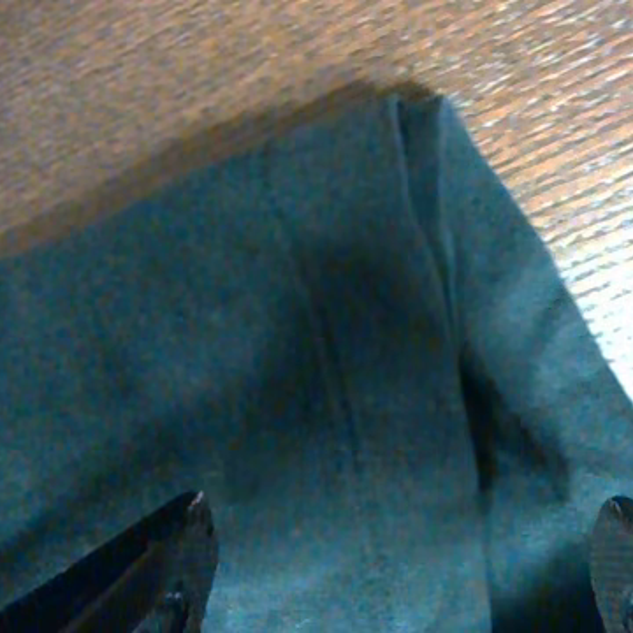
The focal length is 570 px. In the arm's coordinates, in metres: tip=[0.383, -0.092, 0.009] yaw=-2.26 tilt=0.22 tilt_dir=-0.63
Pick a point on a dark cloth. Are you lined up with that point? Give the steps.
Dark cloth: at (299, 345)
Where the gripper would land: (403, 464)
Error right in the picture: about -0.021 m
Error up in the picture: about 0.024 m
Picture right, in the arm's axes = (cos(yaw), sin(yaw)) = (cos(-2.26), sin(-2.26)) = (-0.636, -0.772)
Picture up, in the arm's axes = (-sin(yaw), cos(yaw)) = (0.772, -0.636)
Move = error right * picture right + error up * picture up = -0.021 * (-0.636, -0.772) + 0.024 * (0.772, -0.636) = (0.032, 0.001) m
Goal = tip + move = (0.383, -0.092) + (0.032, 0.001) = (0.415, -0.091) m
Distance to move = sqrt(0.032^2 + 0.001^2) = 0.032 m
Lined up (within 0.02 m)? 0.032 >= 0.02, so no
